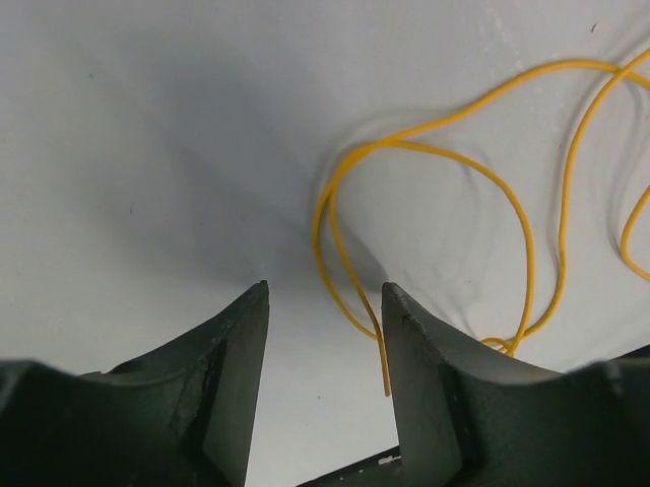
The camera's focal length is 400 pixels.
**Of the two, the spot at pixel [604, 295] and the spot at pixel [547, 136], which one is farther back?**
the spot at pixel [604, 295]

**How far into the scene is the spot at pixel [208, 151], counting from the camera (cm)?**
12.7 centimeters

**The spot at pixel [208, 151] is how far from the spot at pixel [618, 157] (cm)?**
13.1 centimeters

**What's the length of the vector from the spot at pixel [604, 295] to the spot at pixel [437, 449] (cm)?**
11.8 centimeters

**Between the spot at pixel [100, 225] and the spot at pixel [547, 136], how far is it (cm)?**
15.5 centimeters

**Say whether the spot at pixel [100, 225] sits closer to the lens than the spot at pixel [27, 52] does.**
no

